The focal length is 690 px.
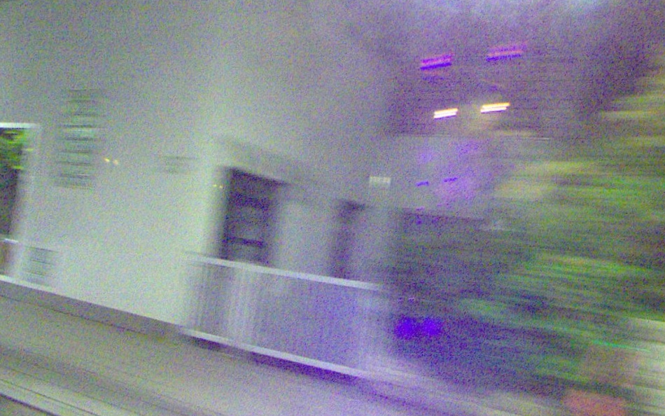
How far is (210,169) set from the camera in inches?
411

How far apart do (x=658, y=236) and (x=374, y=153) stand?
25.4 feet

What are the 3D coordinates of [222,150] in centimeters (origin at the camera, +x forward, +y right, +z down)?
(1057, -158, -80)

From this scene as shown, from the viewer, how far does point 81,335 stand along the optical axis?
9.61 metres

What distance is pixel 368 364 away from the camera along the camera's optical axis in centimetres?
806

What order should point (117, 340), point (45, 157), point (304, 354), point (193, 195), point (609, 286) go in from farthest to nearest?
point (45, 157)
point (193, 195)
point (117, 340)
point (304, 354)
point (609, 286)

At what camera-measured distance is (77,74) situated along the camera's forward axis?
40.5ft

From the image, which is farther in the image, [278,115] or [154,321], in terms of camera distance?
[278,115]

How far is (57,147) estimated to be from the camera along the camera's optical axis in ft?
40.9

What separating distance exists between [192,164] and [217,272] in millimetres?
1646

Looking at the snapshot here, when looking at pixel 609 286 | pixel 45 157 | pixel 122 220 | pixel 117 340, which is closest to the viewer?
pixel 609 286

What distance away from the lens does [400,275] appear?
302 inches

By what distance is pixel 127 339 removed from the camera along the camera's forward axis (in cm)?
983

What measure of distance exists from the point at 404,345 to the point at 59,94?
8.10 m

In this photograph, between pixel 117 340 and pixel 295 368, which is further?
pixel 117 340

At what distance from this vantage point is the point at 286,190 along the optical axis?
38.8ft

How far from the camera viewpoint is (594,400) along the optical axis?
5.75 m

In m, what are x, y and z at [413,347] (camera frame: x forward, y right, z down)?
(7.59, 0.91, 1.49)

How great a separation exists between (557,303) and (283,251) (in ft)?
19.4

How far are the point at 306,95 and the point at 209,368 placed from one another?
5253 mm

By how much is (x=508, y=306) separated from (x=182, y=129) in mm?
5766

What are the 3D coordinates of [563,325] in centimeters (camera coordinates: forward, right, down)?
(647, 226, 109)
